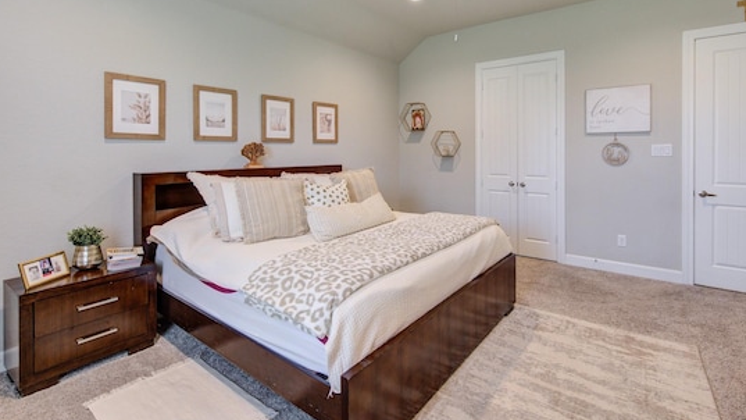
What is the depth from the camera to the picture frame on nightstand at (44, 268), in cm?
210.9
